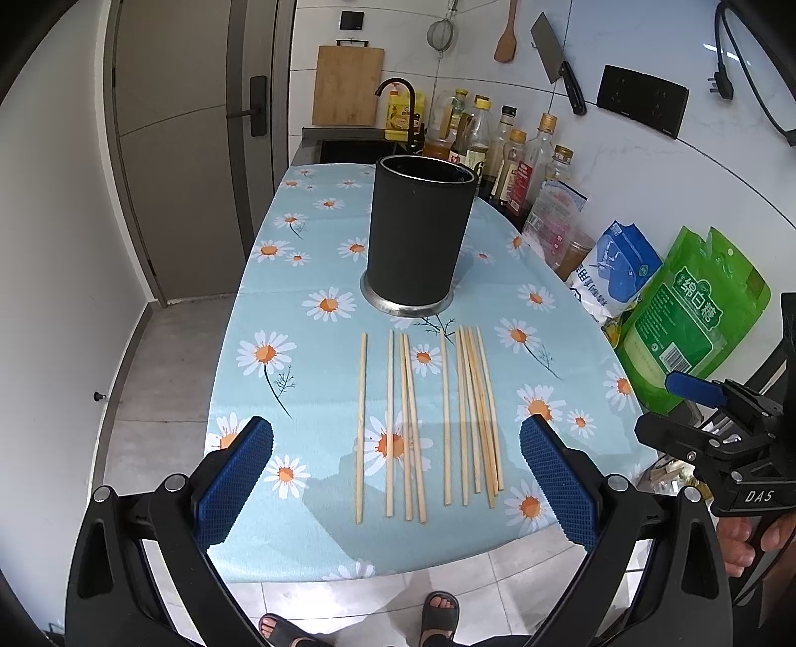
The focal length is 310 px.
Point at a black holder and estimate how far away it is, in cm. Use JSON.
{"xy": [418, 239], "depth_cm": 29.8}
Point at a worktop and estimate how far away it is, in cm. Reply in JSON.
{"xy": [309, 543], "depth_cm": 18.2}
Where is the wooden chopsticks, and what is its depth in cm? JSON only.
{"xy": [446, 423], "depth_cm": 26.8}
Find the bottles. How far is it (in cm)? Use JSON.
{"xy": [500, 143], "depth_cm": 56.7}
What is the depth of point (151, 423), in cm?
100.9
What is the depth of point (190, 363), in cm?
127.0
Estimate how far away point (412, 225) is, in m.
0.287
